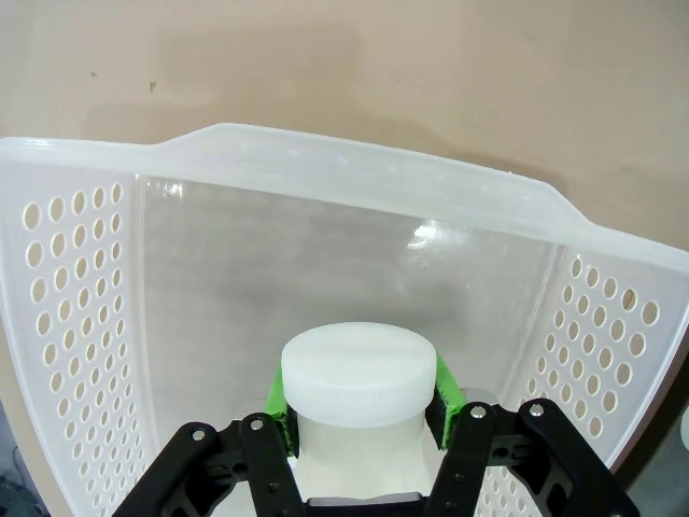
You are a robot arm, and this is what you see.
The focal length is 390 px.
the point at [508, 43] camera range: 12.9cm
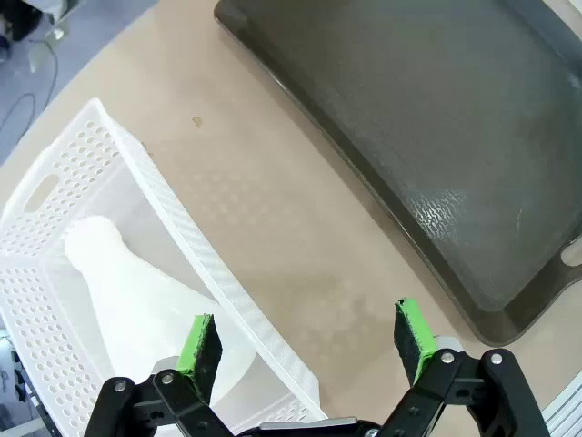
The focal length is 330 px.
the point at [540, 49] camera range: 23.6cm
